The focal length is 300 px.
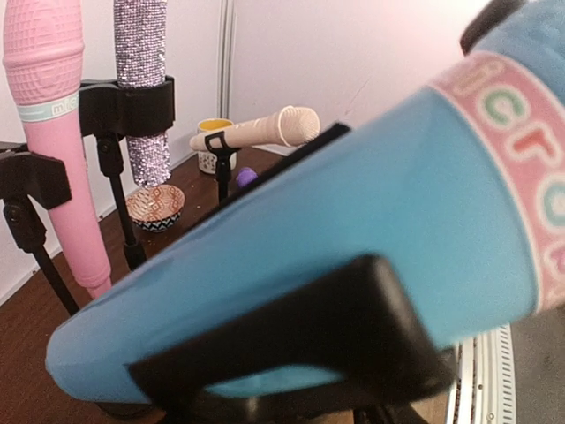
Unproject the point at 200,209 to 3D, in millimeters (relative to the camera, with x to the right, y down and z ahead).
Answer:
(-188, -24, 604)

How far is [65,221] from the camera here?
14.6cm

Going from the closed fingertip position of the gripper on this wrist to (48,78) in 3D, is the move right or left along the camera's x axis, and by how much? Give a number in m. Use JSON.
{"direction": "left", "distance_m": 0.113}

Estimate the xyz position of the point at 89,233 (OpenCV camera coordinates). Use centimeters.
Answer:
(-13.2, 0.8, 16.5)

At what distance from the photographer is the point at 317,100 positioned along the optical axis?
0.782 meters

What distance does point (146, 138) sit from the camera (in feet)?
0.708

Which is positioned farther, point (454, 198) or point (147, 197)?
point (147, 197)

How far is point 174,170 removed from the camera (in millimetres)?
719

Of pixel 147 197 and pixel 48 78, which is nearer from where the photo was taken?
pixel 48 78

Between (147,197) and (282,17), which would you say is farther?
(282,17)

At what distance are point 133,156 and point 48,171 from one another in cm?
10.8

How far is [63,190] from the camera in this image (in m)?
0.131

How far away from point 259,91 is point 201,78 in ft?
0.582

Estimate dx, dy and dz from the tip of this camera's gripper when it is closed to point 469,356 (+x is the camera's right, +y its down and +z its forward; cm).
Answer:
(28.5, 16.4, 29.2)

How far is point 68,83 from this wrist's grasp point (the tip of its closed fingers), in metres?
0.164

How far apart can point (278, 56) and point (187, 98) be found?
27.7 cm

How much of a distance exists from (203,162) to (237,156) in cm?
12.8

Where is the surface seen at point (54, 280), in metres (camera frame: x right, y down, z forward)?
(-0.186, 0.047, 0.180)

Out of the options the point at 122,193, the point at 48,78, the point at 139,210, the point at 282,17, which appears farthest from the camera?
the point at 282,17

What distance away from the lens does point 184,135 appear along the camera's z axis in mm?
771

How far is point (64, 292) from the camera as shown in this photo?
19.3cm

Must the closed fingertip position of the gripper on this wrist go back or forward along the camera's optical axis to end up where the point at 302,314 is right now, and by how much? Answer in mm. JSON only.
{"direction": "back", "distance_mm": 57}

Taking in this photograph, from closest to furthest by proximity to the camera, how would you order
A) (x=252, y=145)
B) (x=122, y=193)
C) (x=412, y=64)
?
(x=122, y=193), (x=252, y=145), (x=412, y=64)

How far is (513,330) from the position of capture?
1.386ft

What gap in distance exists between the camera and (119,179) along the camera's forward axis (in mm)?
248

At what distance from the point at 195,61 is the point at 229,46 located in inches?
5.29

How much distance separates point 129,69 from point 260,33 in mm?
689
